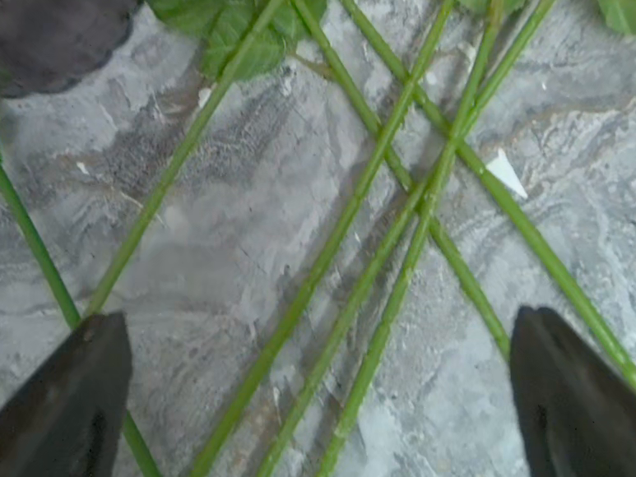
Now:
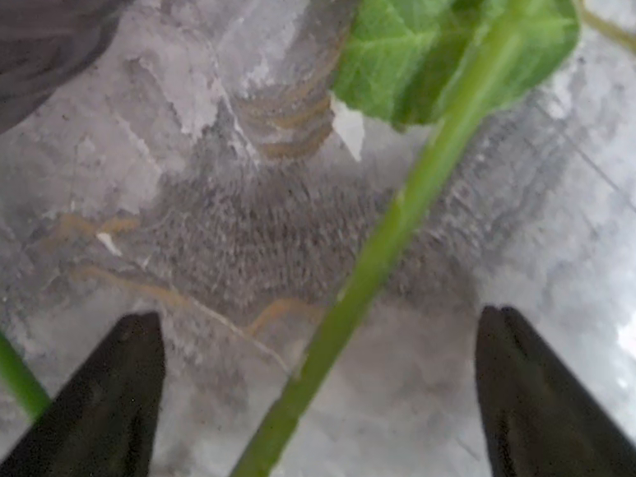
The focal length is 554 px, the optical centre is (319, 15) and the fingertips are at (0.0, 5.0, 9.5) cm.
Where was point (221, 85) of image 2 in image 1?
[152, 88]
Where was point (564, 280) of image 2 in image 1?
[287, 163]
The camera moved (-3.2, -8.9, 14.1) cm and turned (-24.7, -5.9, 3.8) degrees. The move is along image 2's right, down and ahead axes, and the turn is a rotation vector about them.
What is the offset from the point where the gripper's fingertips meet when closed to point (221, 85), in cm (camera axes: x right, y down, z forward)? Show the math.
Same point in image 1: (152, 88)
Lens distortion: small
Without the rotation = (152, 88) rotated by (24.7, 5.9, -3.8) degrees = (206, -146)
Shift in y = -146 - 85 = -231 px
Pixels from centre = -146 - 15 = -161 px
Depth = (focal length × move down - pixels from centre × move ahead) / shift = (554 × (-8.9) - (-161) × 14.1) / (-231) = (-4930.6 - (-2270.1)) / (-231) = -2660.5 / (-231) = 11.5 cm
Right of the camera = (x - centre x) × depth / focal length = (221 - 319) × 11.5 / 554 = -2.0 cm
Down from the camera = (y - centre y) × depth / focal length = (85 - 15) × 11.5 / 554 = 1.5 cm
From the fingertips = (right, down, depth) - fingertips = (-2.0, 1.5, 11.5) - (0.0, 5.0, 9.5) = (-2.0, -3.5, 2.0) cm
Between the fingers? no
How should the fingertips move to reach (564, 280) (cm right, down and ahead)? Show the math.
Same point in image 1: (287, 163)
Lens distortion: small
Without the rotation = (287, 163) rotated by (24.7, 5.9, -3.8) degrees = (347, -80)
Shift in y = -80 - 280 = -360 px
Pixels from centre = -80 - 15 = -95 px
Depth = (focal length × move down - pixels from centre × move ahead) / shift = (554 × (-8.9) - (-95) × 14.1) / (-360) = (-4930.6 - (-1339.5)) / (-360) = -3591.1 / (-360) = 10.0 cm
Right of the camera ≈ 4.4 cm
Down from the camera ≈ 4.5 cm
From the fingertips = (right, down, depth) - fingertips = (4.4, 4.5, 10.0) - (0.0, 5.0, 9.5) = (4.4, -0.5, 0.5) cm
Between the fingers? maybe
